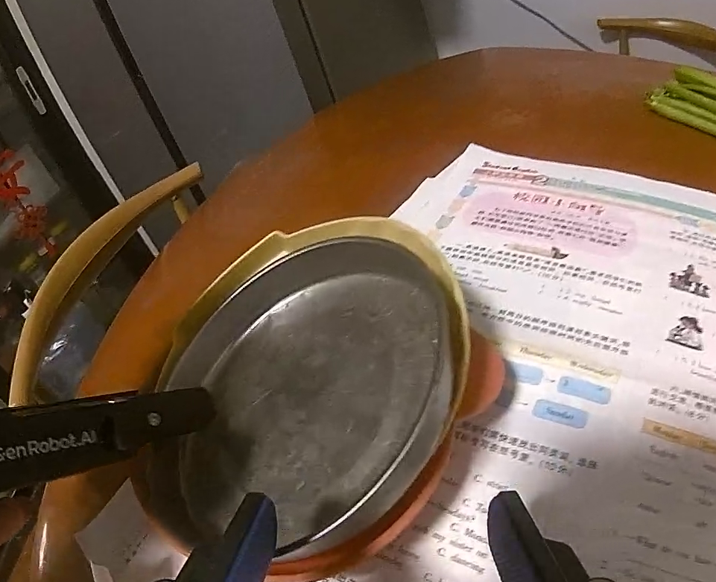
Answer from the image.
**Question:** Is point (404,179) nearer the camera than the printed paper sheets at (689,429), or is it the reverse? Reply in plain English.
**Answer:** From the camera's viewpoint, the closer of point (404,179) and the printed paper sheets at (689,429) is the printed paper sheets at (689,429).

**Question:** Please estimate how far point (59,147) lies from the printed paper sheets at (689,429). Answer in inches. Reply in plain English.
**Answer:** The actual distance between point (59,147) and the printed paper sheets at (689,429) is close to 70.2 inches.

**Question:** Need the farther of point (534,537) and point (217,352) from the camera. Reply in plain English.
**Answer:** When point (534,537) and point (217,352) are compared by camera distance, the farther is point (217,352).

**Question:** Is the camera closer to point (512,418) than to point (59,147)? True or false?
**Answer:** True.

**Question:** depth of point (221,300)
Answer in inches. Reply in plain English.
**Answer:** The depth at point (221,300) is 8.3 inches.

